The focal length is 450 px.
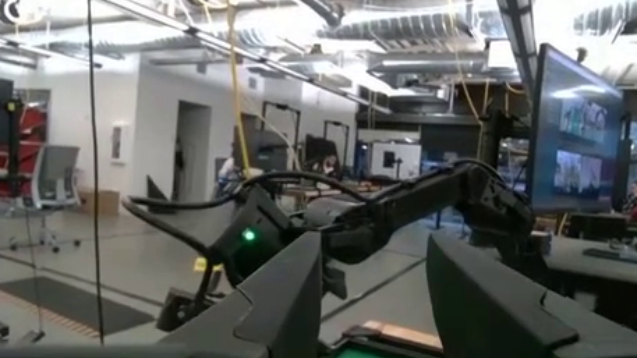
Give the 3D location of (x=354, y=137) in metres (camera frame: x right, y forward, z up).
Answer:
(0.488, 6.011, 0.555)

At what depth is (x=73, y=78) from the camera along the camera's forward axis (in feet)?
19.77

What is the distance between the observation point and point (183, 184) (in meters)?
6.57

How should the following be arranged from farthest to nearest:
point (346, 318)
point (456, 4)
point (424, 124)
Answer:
point (424, 124) > point (456, 4) > point (346, 318)

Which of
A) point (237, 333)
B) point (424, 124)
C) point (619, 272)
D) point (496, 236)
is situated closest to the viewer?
point (237, 333)

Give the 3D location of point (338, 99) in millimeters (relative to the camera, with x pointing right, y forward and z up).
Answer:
(270, 6117, 1073)

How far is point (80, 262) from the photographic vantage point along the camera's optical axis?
4.61 m

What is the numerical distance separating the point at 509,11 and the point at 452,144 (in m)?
2.68

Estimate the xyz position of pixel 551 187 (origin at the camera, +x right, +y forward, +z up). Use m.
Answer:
(0.613, 1.161, -0.022)

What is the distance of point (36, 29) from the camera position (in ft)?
18.55

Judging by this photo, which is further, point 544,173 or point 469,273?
point 544,173

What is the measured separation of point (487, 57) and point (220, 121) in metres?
3.71

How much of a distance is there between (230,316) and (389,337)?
88.3 cm

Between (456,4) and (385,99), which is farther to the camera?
(385,99)

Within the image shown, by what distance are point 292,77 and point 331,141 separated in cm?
101.6

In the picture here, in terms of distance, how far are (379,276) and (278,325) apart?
4.88 meters

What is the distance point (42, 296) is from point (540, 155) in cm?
390.2

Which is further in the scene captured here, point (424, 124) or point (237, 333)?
point (424, 124)

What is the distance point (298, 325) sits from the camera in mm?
76

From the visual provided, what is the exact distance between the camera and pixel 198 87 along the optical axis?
21.546 ft

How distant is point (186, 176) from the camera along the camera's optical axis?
657.1 cm

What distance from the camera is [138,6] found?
4.97m

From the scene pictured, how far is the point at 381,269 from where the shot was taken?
5033 mm
